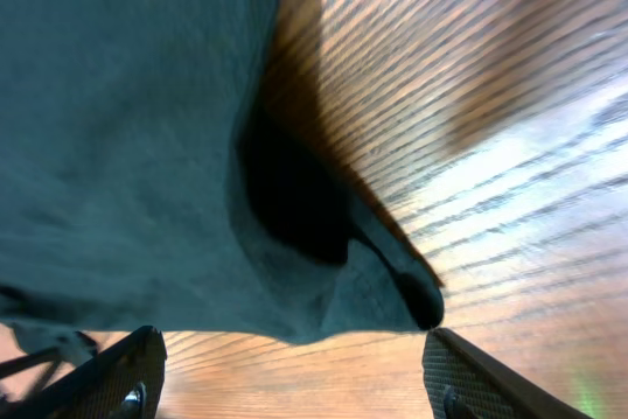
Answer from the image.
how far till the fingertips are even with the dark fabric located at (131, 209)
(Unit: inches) 3.5in
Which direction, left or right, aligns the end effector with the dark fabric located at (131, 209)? Left
